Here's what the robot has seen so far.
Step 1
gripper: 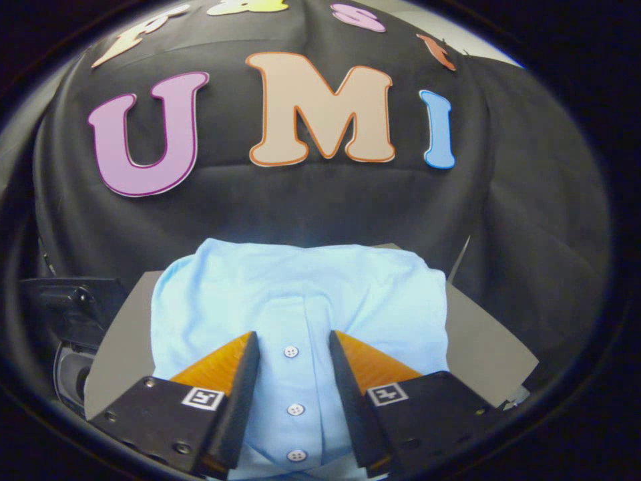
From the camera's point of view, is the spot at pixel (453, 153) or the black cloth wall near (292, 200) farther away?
the spot at pixel (453, 153)
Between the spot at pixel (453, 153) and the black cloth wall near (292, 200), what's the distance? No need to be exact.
roughly 54 centimetres
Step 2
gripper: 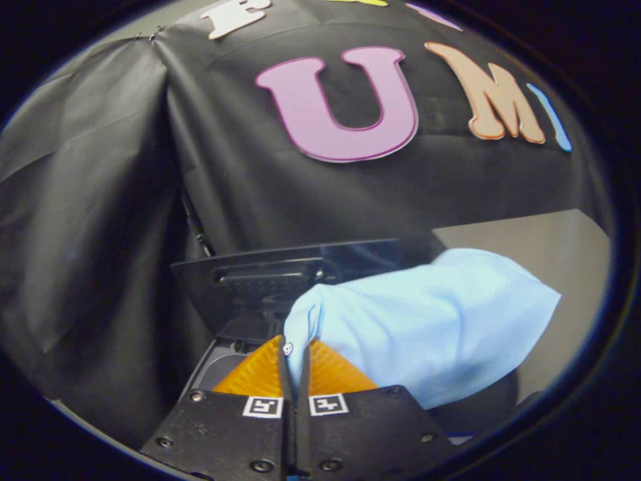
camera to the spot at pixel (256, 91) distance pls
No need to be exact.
roughly 33 centimetres
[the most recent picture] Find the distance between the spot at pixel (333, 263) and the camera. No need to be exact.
roughly 25 centimetres
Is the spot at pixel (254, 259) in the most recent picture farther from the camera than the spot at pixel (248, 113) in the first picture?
no
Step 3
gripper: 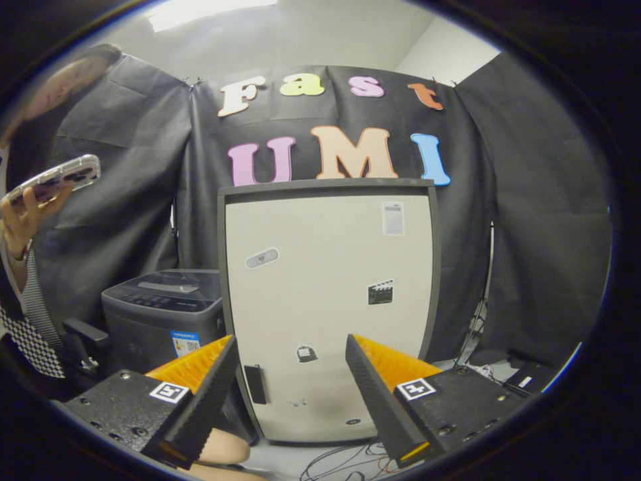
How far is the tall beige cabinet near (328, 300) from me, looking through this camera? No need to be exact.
roughly 33 centimetres
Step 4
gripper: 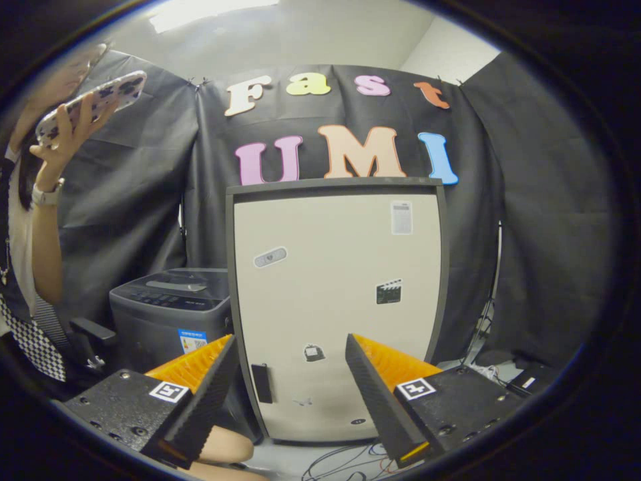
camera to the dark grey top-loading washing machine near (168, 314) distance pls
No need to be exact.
roughly 35 centimetres
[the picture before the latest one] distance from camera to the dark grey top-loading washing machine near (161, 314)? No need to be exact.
roughly 33 centimetres
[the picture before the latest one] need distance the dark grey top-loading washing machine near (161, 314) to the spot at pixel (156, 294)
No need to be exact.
roughly 12 centimetres
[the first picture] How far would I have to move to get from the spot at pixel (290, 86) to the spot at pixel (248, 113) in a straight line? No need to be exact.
roughly 10 centimetres
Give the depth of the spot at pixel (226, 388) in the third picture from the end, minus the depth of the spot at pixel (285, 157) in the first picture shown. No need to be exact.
-32 centimetres
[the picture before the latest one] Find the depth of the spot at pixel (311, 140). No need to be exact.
roughly 81 centimetres
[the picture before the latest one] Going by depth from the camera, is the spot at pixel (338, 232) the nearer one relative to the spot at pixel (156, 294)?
yes
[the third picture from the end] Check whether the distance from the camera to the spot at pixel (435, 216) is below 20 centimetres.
no
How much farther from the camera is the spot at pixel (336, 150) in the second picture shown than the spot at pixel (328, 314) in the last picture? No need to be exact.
5 centimetres
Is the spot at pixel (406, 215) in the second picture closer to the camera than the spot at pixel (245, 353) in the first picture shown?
no
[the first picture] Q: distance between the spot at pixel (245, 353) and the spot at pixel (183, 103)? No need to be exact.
roughly 47 centimetres
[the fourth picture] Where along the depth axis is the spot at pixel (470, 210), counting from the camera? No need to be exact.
roughly 81 centimetres
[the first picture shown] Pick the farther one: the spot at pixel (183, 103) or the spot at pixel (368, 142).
the spot at pixel (368, 142)
